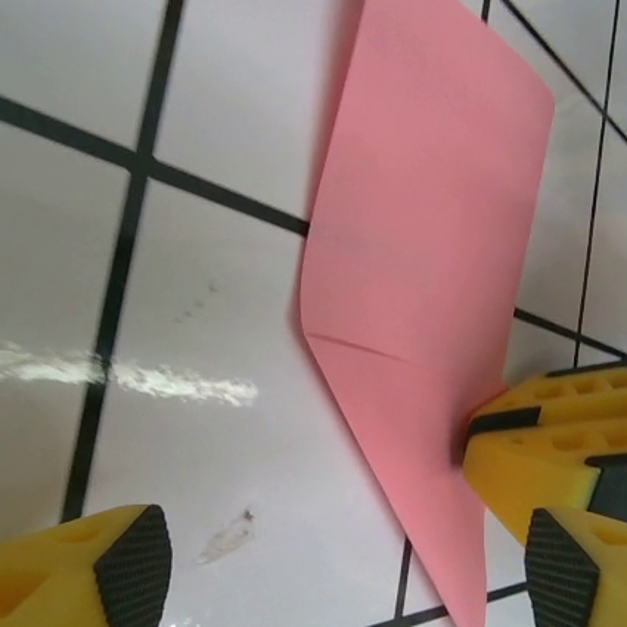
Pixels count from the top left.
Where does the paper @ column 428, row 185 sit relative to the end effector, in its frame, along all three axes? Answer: right 2.4 cm, up 3.3 cm and forward 9.9 cm
